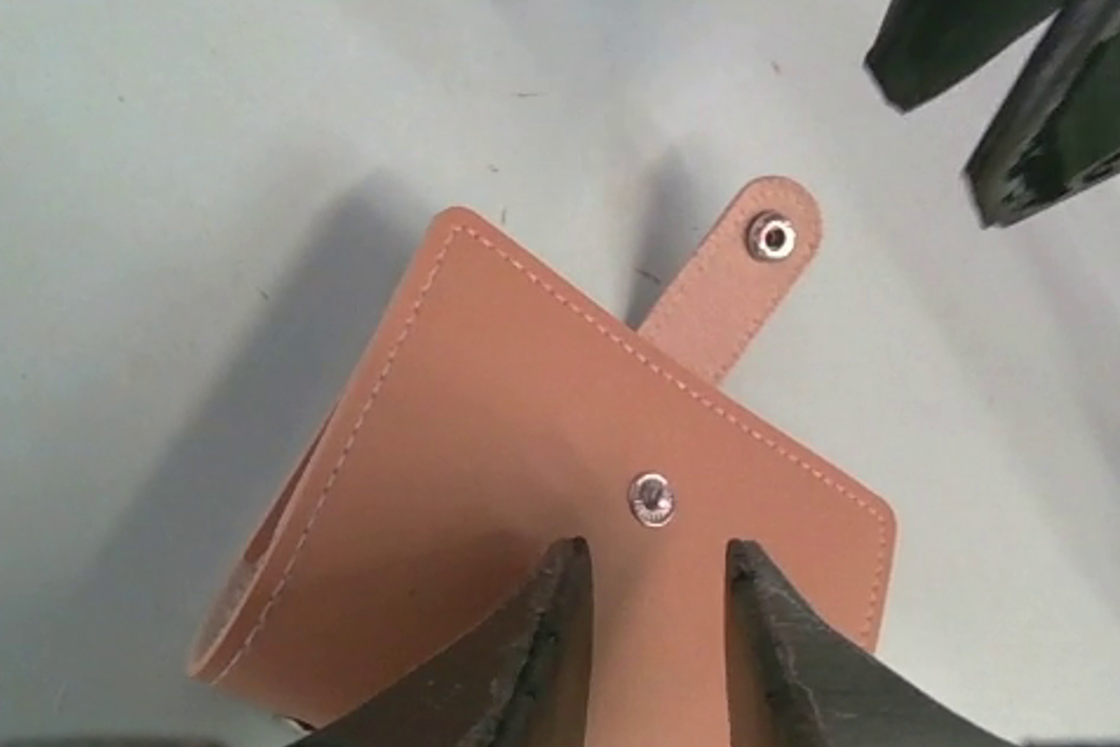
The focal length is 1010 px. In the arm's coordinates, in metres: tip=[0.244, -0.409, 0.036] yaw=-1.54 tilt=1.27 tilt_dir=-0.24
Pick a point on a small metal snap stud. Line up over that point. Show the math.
Small metal snap stud: pixel (649, 494)
Going straight down, the gripper lands at: (617, 568)
Gap right in the picture: about 0.006 m
Gap up in the picture: about 0.013 m
Picture right, in the arm's axes = (cos(yaw), sin(yaw)) = (cos(-1.54), sin(-1.54)) = (0.031, -1.000)
Picture up, in the arm's axes = (-sin(yaw), cos(yaw)) = (1.000, 0.031)
Move = gap right * picture right + gap up * picture up = 0.006 * (0.031, -1.000) + 0.013 * (1.000, 0.031) = (0.013, -0.006) m
Target = tip + move = (0.244, -0.409) + (0.013, -0.006) = (0.257, -0.415) m
Distance to move = sqrt(0.013^2 + (-0.006)^2) = 0.014 m
Lined up to begin with (within 0.02 m)? 0.014 < 0.02, so yes
